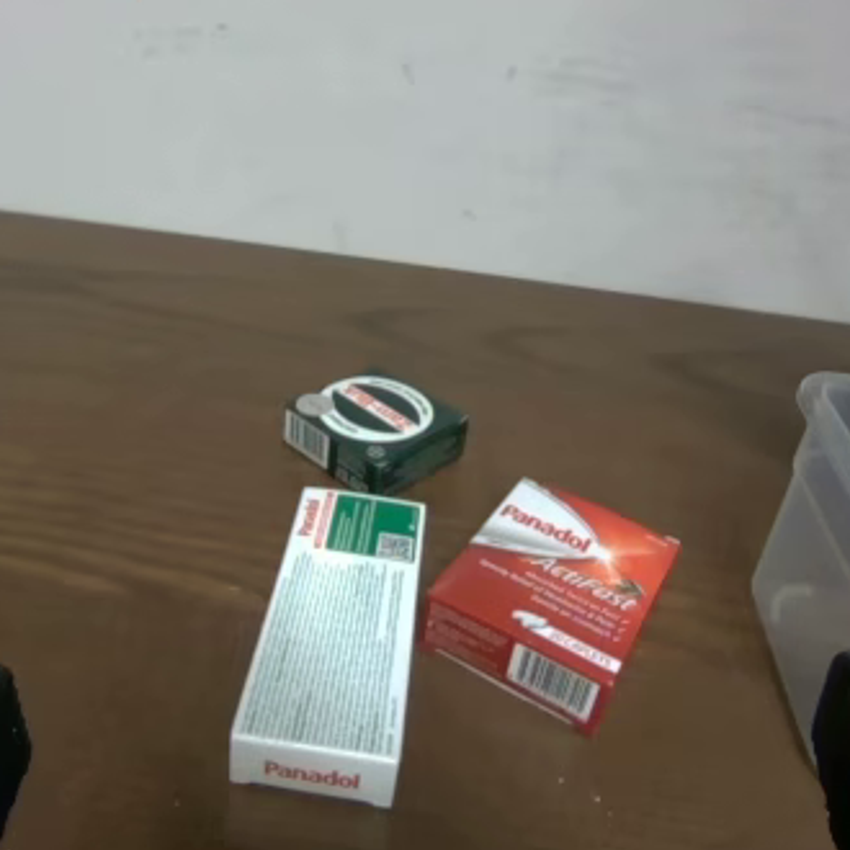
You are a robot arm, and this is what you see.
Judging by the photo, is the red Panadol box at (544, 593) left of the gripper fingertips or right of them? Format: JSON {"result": "right"}
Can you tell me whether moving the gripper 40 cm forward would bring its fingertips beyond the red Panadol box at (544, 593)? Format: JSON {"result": true}
